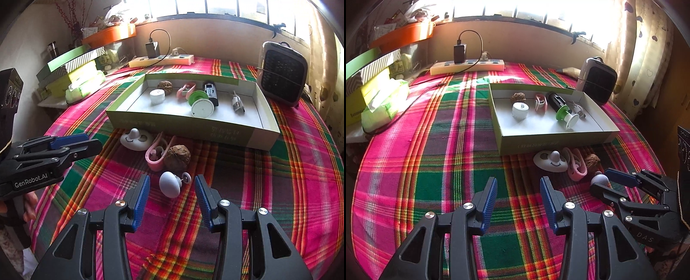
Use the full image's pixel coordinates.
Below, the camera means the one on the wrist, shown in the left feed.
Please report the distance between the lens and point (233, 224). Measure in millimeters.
56 mm

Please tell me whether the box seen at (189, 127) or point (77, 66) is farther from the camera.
Point (77, 66)

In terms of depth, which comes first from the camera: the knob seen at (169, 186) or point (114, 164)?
The knob seen at (169, 186)

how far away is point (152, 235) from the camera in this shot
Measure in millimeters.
102 mm

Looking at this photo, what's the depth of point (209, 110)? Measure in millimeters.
182 mm

